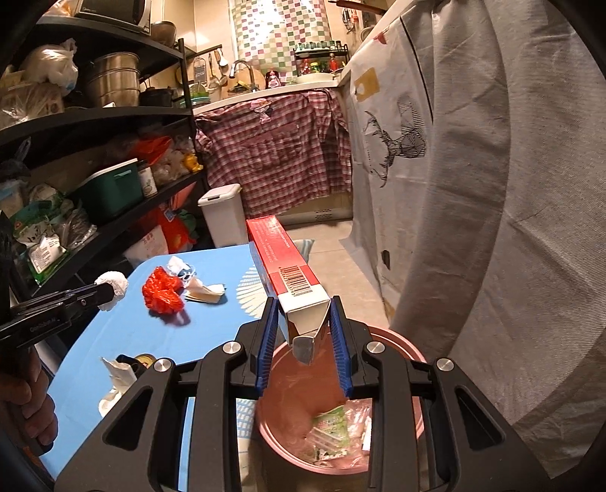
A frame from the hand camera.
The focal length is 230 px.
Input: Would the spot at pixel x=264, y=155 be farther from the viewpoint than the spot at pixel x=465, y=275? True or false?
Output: true
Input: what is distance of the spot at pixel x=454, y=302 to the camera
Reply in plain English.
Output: The spot at pixel x=454, y=302 lies at roughly 27.9 centimeters from the camera.
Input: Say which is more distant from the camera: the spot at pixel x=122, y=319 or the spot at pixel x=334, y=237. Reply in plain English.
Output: When the spot at pixel x=122, y=319 and the spot at pixel x=334, y=237 are compared by camera distance, the farther is the spot at pixel x=334, y=237.
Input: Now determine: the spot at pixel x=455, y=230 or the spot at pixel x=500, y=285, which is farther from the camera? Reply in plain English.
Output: Of the two, the spot at pixel x=455, y=230 and the spot at pixel x=500, y=285, the farther is the spot at pixel x=455, y=230.
